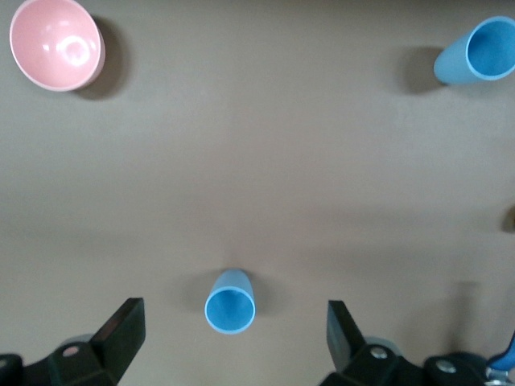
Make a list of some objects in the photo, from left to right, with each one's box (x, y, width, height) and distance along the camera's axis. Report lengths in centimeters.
1. pink bowl: [10, 0, 95, 91], 50.4 cm
2. blue plastic cup: [204, 269, 52, 66], 55.6 cm
3. blue plastic cup: [434, 16, 81, 68], 48.4 cm

